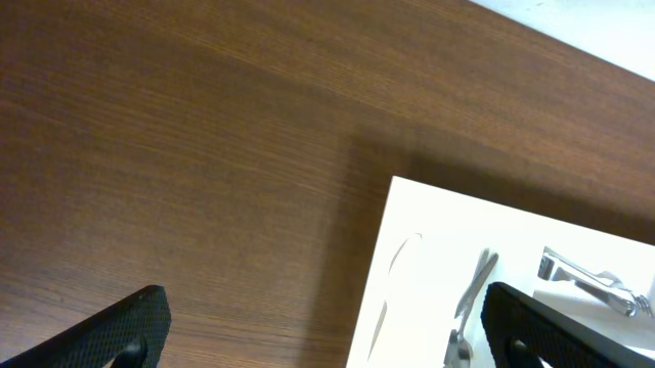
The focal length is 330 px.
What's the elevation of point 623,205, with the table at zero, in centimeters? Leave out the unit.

0.0

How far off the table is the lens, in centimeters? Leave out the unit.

33.3

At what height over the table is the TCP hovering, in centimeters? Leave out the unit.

24.0

